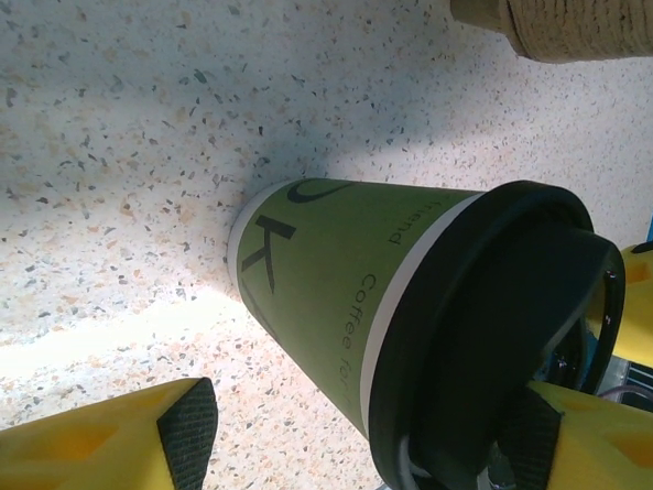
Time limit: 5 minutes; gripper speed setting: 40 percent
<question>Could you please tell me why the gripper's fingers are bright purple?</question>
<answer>The gripper's fingers are actually yellow with dark pads, not purple.</answer>
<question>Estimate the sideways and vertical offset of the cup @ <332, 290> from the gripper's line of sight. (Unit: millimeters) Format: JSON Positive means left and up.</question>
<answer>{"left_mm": 7, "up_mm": 13}</answer>
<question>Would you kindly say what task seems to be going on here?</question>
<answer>The gripper seems to be picking up or handling an item on the speckled surface.</answer>
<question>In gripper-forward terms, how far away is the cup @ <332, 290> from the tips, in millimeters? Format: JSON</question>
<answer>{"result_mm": 24}</answer>
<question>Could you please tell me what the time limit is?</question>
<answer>5 minutes</answer>
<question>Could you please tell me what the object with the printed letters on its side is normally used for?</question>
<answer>It is normally used for holding a drink such as coffee.</answer>
